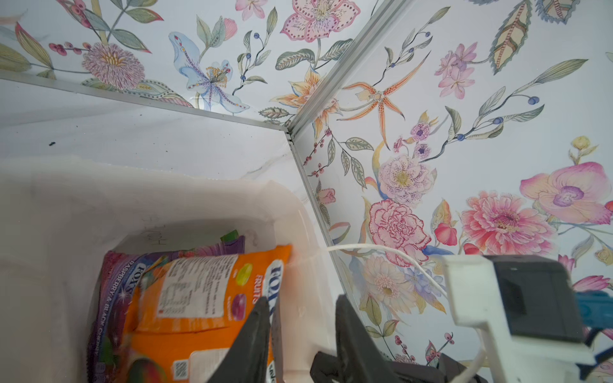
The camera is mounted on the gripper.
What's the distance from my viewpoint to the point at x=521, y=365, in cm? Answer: 9.4
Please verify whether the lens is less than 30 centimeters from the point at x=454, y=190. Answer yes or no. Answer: No
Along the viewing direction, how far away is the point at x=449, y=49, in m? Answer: 0.427
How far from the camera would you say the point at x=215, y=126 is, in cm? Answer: 53.6
